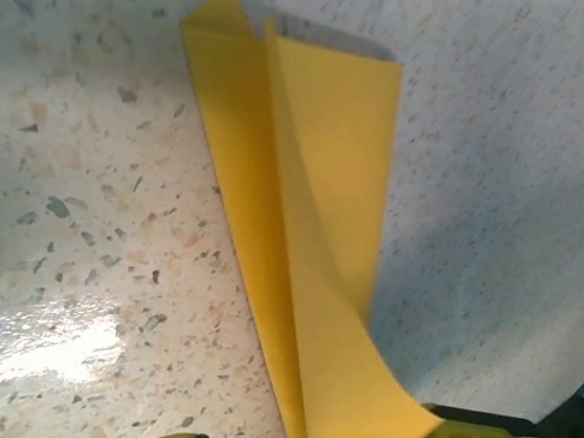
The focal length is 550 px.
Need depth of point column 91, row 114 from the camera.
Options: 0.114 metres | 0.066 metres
0.114 metres
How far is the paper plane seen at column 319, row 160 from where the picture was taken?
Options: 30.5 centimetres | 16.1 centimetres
16.1 centimetres
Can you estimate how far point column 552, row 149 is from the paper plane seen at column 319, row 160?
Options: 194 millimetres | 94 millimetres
194 millimetres
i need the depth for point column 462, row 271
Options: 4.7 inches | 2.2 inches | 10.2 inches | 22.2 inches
10.2 inches
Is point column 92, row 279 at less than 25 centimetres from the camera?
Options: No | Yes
Yes
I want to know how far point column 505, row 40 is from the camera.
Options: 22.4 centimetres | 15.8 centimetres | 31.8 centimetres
22.4 centimetres
